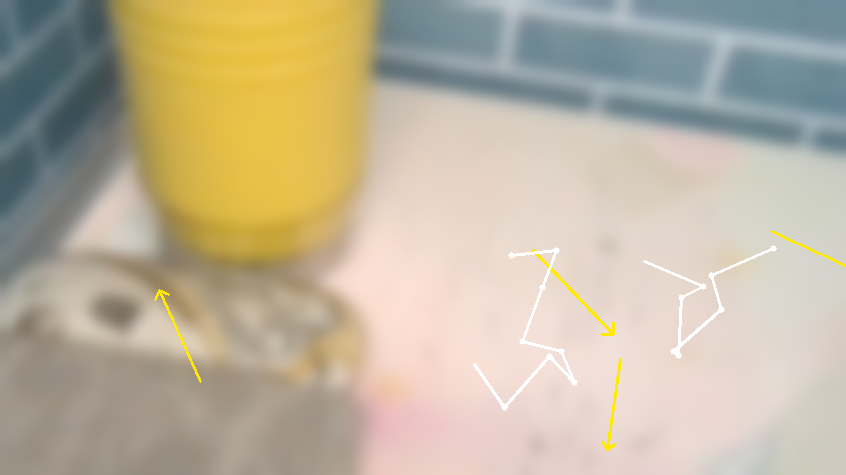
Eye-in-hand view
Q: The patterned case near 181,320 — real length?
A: around 153mm
